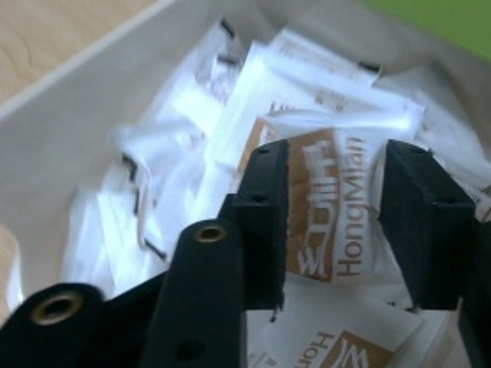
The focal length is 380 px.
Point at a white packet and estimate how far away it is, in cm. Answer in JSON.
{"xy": [337, 328], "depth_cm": 11.1}
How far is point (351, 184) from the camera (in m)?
0.101
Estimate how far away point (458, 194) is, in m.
0.076
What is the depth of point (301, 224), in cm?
11.5
